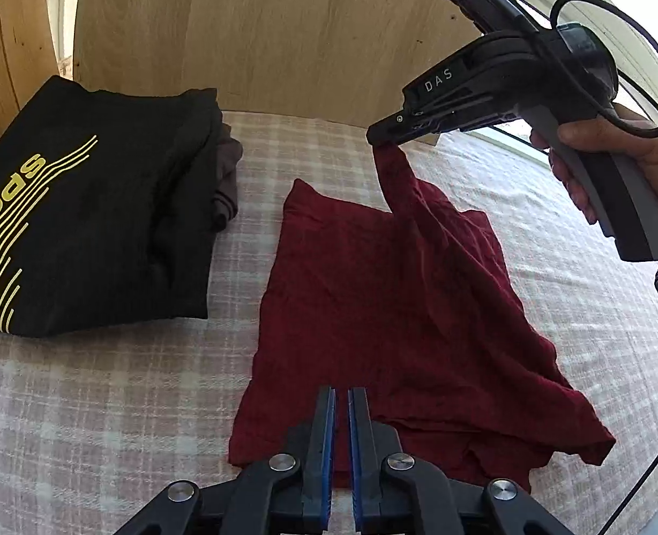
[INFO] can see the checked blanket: yes
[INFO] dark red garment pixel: (391, 311)
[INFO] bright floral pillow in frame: no
